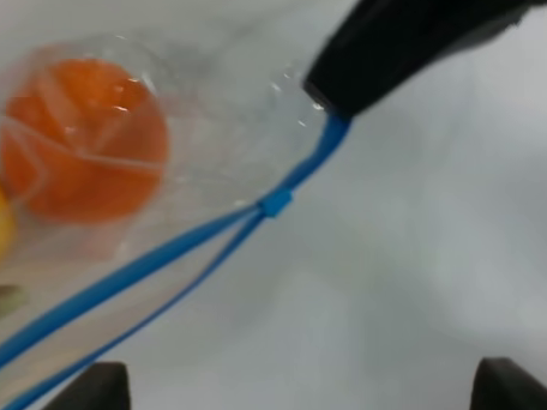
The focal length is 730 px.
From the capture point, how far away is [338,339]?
12.97 inches

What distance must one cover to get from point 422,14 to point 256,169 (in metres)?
0.153

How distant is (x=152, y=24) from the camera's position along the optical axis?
40.9cm

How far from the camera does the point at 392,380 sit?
1.055ft

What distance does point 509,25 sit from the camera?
0.246 m

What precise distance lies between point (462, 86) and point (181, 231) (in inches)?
7.40

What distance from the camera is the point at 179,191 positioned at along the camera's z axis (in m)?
0.357

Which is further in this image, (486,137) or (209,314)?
(486,137)

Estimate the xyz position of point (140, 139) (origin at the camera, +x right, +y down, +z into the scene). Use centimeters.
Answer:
(-6.4, -3.1, 35.2)

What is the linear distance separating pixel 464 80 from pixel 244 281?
186 mm

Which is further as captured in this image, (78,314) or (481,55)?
(481,55)

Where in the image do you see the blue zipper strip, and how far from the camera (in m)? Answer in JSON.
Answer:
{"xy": [132, 281], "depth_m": 0.330}

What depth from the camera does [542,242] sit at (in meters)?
0.376

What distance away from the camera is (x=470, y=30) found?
0.763 feet

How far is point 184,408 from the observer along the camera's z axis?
298 millimetres

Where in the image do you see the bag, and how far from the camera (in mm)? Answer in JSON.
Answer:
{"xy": [192, 148], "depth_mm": 370}

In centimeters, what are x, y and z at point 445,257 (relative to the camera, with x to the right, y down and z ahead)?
(8.7, 2.6, 36.5)

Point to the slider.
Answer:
[275,203]

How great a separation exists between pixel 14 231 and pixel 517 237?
0.247 meters

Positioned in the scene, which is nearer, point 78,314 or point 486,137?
point 78,314
